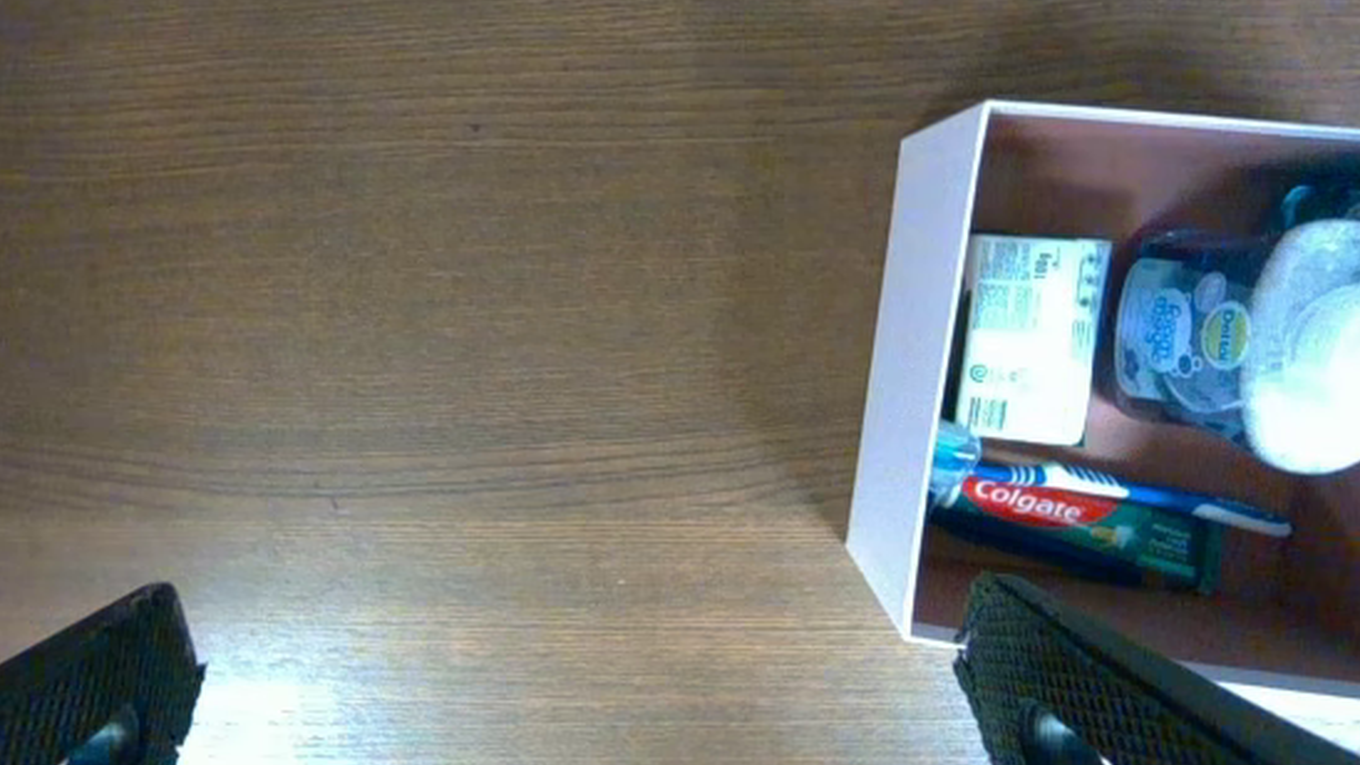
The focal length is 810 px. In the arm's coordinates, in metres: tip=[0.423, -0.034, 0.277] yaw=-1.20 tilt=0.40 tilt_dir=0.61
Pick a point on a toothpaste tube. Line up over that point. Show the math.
Toothpaste tube: at (1122, 540)
Going straight down, the gripper lands at: (648, 369)
Error right in the image ≈ 0.209 m
Error up in the image ≈ -0.069 m
Image right, in the arm's axes = (cos(yaw), sin(yaw)) = (cos(-1.20), sin(-1.20)) = (0.362, -0.932)
Image up, in the arm's axes = (-sin(yaw), cos(yaw)) = (0.932, 0.362)
Move = error right × image right + error up × image up = 0.209 × (0.362, -0.932) + (-0.069) × (0.932, 0.362) = (0.011, -0.220) m
Goal = tip + move = (0.423, -0.034) + (0.011, -0.220) = (0.434, -0.254) m
Length of the move = √(0.011² + (-0.220)²) = 0.220 m
Lined up before moving (within 0.02 m)? 0.220 ≥ 0.02, so no
